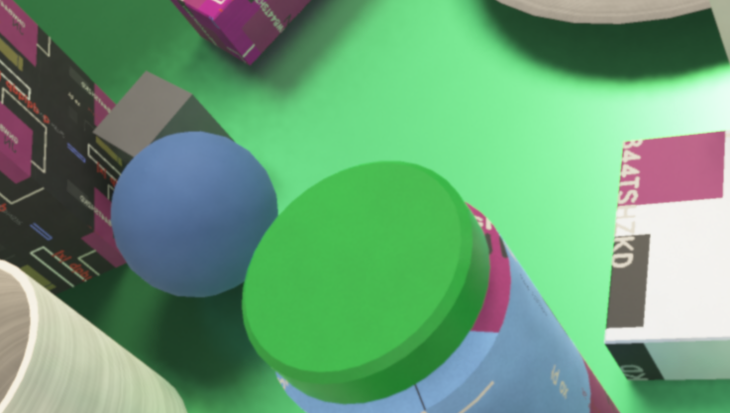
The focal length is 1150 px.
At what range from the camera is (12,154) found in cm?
46.4

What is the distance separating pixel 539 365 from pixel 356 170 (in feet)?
0.217

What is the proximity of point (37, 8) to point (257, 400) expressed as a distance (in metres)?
0.334

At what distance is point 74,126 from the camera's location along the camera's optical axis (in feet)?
1.717

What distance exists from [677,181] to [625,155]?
0.023 metres

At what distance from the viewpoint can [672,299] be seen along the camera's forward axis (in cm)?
35.6

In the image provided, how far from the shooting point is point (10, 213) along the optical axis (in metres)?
0.484

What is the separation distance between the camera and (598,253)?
0.412 m

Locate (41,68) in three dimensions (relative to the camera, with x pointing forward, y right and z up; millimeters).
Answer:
(516, -144, 61)

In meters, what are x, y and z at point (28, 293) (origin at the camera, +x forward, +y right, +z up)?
(0.394, -0.114, -0.030)

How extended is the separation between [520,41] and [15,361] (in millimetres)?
245

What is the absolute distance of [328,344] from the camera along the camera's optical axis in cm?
26.0

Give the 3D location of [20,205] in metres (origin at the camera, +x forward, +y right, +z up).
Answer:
(0.481, -0.143, 0.000)

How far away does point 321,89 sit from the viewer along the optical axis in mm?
526

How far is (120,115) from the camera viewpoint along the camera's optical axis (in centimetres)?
51.9

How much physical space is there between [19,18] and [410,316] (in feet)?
1.076

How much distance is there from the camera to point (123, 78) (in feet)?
1.965

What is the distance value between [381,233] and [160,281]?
0.198 m
